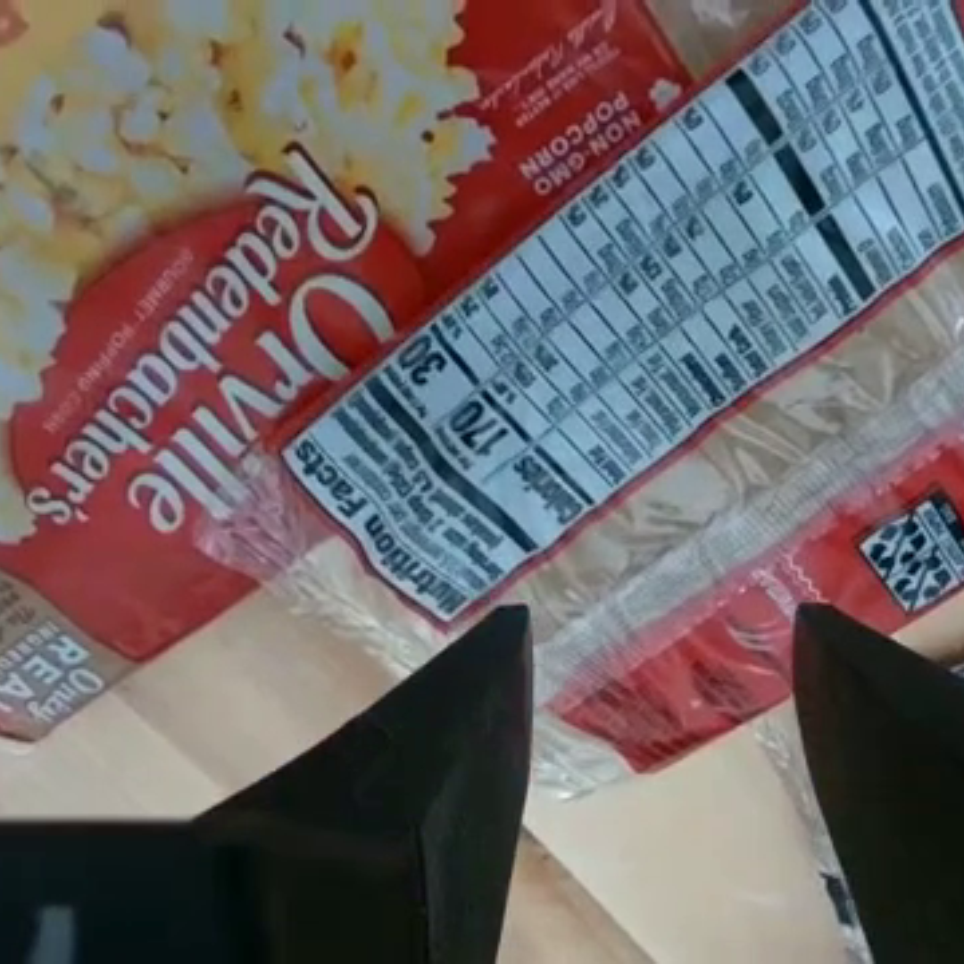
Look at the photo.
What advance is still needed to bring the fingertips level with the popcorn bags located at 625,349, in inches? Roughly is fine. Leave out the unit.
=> 1
